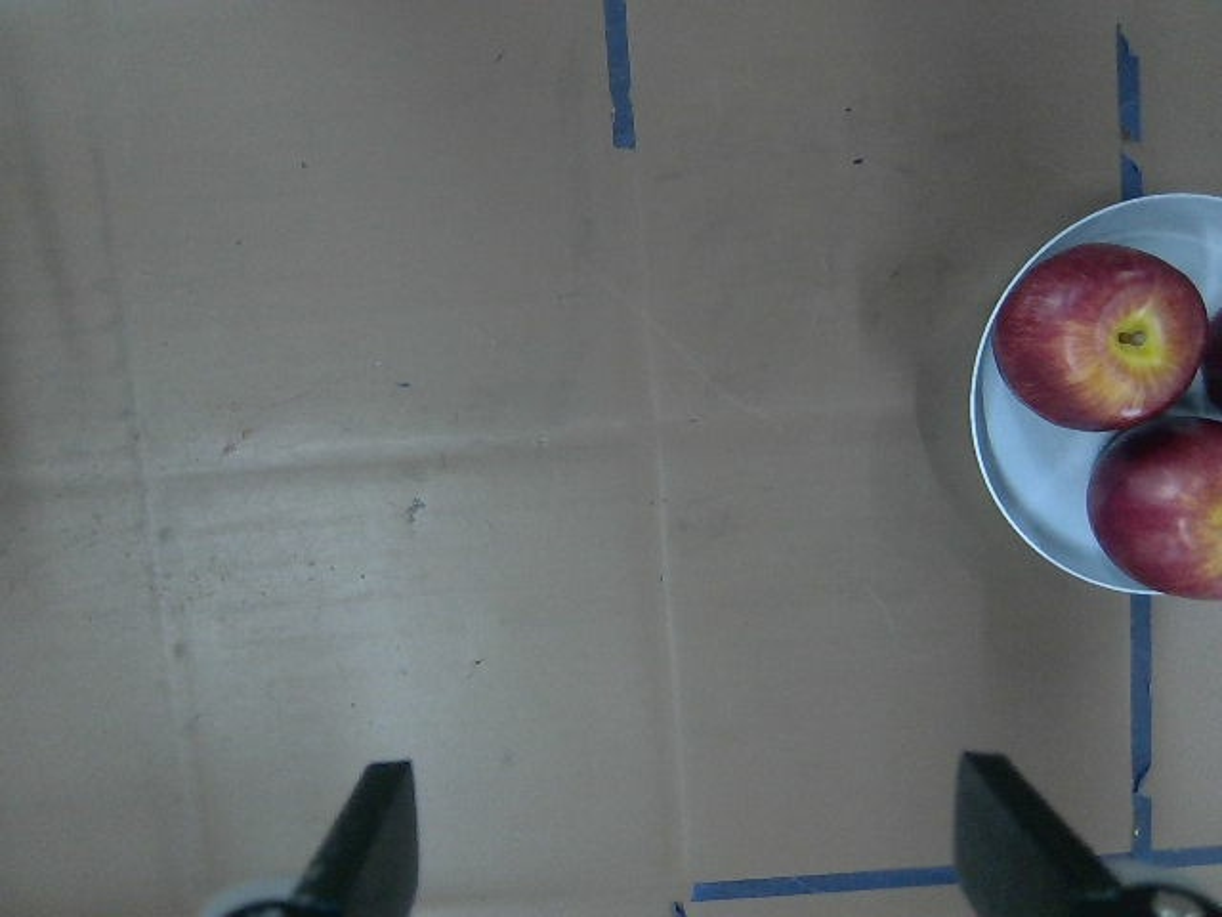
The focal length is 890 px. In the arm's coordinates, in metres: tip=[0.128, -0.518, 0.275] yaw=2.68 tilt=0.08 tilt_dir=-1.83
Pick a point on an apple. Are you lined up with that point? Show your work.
Apple: at (1100, 329)
Going straight down, the gripper lands at: (650, 557)
Error right in the picture ~ 0.178 m
Error up in the picture ~ 0.098 m
Picture right, in the arm's axes = (cos(yaw), sin(yaw)) = (cos(2.68), sin(2.68)) = (-0.895, 0.445)
Picture up, in the arm's axes = (-sin(yaw), cos(yaw)) = (-0.445, -0.895)
Move = error right * picture right + error up * picture up = 0.178 * (-0.895, 0.445) + 0.098 * (-0.445, -0.895) = (-0.203, -0.009) m
Goal = tip + move = (0.128, -0.518) + (-0.203, -0.009) = (-0.075, -0.527) m
Distance to move = sqrt((-0.203)**2 + (-0.009)**2) = 0.203 m
Lined up (within 0.02 m)? 0.203 >= 0.02, so no
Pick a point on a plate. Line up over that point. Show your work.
Plate: at (1037, 463)
Going straight down, the gripper lands at: (650, 557)
Error right in the picture ~ 0.182 m
Error up in the picture ~ 0.043 m
Picture right, in the arm's axes = (cos(yaw), sin(yaw)) = (cos(2.68), sin(2.68)) = (-0.895, 0.445)
Picture up, in the arm's axes = (-sin(yaw), cos(yaw)) = (-0.445, -0.895)
Move = error right * picture right + error up * picture up = 0.182 * (-0.895, 0.445) + 0.043 * (-0.445, -0.895) = (-0.182, 0.043) m
Goal = tip + move = (0.128, -0.518) + (-0.182, 0.043) = (-0.054, -0.475) m
Distance to move = sqrt((-0.182)**2 + 0.043**2) = 0.187 m
Lined up already (within 0.02 m)? 0.187 >= 0.02, so no
